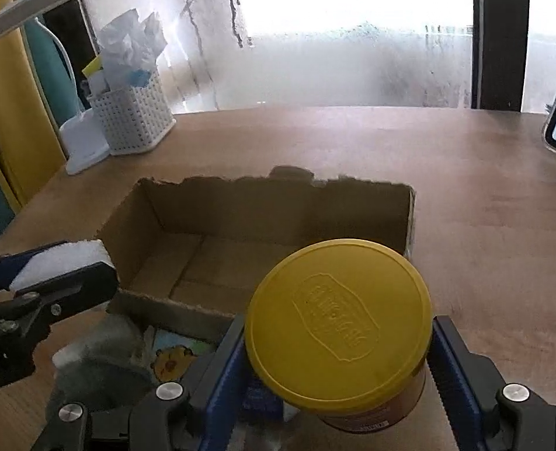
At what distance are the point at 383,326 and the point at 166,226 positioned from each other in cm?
31.2

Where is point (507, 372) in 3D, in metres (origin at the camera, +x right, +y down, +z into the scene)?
(0.146, 0.098, 0.186)

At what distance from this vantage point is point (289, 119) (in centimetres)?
51.6

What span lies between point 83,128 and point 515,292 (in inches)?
26.47

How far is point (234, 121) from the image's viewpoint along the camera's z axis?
55.7 centimetres

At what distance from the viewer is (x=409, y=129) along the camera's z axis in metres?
0.428

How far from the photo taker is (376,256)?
0.110 metres

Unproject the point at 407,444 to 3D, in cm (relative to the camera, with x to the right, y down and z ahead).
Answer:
(7.2, 13.3, 17.7)

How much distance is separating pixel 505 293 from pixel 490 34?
1.182ft

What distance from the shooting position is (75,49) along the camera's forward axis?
0.652 meters

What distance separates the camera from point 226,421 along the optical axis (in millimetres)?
85

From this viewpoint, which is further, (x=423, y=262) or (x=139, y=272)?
(x=139, y=272)

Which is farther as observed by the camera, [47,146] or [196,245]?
[47,146]

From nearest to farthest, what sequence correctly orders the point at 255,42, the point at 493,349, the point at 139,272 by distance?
the point at 493,349 → the point at 139,272 → the point at 255,42

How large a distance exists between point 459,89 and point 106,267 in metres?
0.548

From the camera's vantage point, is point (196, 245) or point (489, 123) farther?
point (489, 123)

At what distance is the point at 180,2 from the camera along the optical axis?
1.760 ft

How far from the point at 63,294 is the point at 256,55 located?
0.541 metres

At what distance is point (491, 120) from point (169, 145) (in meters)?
0.477

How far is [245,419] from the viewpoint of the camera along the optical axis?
0.182 metres

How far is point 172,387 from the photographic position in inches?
3.22

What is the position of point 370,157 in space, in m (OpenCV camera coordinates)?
(0.105, -0.079, 0.399)

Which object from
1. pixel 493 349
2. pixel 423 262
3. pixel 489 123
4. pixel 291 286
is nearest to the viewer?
pixel 291 286
